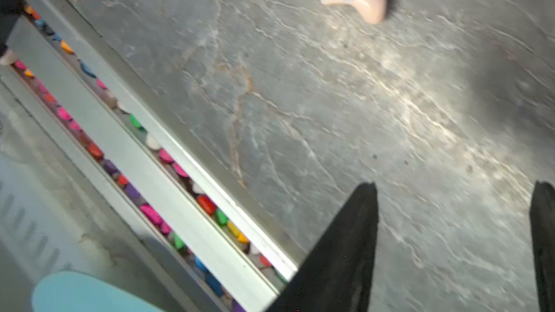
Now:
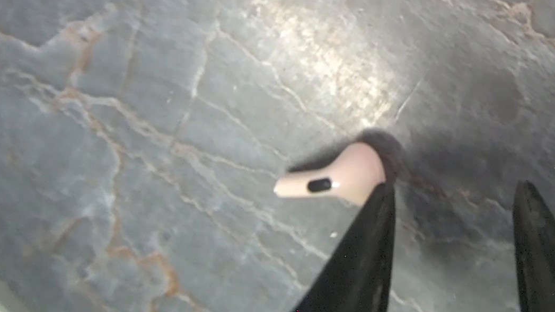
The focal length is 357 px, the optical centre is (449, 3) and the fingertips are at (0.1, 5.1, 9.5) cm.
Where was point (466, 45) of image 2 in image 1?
out of view
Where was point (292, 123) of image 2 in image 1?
out of view
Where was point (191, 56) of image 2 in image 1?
out of view
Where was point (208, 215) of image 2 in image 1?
[270, 39]
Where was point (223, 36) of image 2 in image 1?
out of view
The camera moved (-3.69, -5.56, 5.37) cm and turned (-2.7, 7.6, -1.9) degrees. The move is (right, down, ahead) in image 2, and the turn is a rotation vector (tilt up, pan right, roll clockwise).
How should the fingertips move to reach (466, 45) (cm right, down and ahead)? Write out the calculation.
Match in image 1: out of view, so can't triangulate
Depth: about 10.1 cm
Right of the camera = (x - centre x) * depth / focal length = (466 - 449) * 10.1 / 357 = 0.5 cm
Down from the camera = (y - centre y) * depth / focal length = (45 - 3) * 10.1 / 357 = 1.2 cm
Offset = (right, down, depth) - fingertips = (0.5, 1.2, 10.1) - (0.1, 5.1, 9.5) = (0.4, -3.9, 0.6) cm
Between the fingers? no
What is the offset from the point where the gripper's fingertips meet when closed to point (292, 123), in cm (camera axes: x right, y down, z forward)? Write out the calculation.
Match in image 1: out of view, so can't triangulate
Depth: about 10.6 cm
Right of the camera: about -4.7 cm
Down from the camera: about 3.3 cm
Offset = (right, down, depth) - fingertips = (-4.7, 3.3, 10.6) - (0.1, 5.1, 9.5) = (-4.8, -1.8, 1.1) cm
Between the fingers? no
